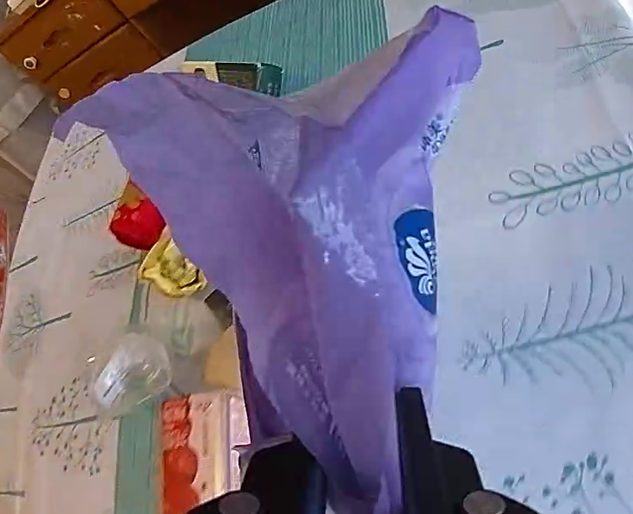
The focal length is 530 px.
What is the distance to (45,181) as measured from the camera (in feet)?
2.00

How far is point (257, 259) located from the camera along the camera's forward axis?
97 millimetres

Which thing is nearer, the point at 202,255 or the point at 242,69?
the point at 202,255

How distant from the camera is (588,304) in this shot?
0.771ft

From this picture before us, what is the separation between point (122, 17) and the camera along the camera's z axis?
1.03 m

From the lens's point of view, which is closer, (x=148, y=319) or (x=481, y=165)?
(x=481, y=165)

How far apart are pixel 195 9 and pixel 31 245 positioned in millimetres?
693

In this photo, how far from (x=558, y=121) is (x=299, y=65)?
23.3 cm

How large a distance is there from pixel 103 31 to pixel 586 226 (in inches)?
44.77

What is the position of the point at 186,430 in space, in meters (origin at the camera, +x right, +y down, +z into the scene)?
(-0.072, 0.093, 0.272)

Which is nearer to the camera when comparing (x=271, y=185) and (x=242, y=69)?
(x=271, y=185)

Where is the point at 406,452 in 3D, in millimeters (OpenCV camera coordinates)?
(16, 35, 89)

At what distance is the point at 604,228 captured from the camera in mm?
246

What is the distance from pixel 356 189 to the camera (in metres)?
0.10

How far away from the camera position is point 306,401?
0.10m

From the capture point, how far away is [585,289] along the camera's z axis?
0.24 m

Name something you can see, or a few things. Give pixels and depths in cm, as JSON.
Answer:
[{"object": "purple plastic bag", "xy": [327, 235], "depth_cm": 9.4}]

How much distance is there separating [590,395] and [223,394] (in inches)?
7.25
